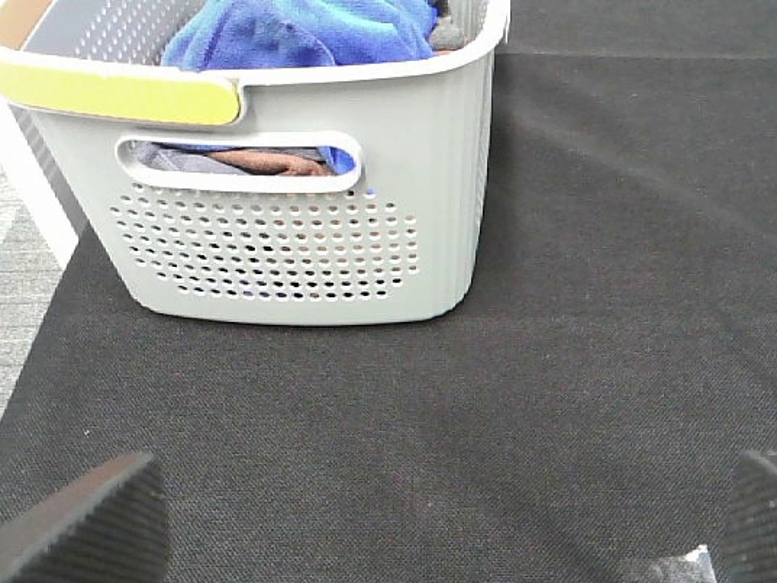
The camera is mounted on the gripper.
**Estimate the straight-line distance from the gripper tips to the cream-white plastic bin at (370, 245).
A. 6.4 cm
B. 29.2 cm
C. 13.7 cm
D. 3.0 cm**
B.

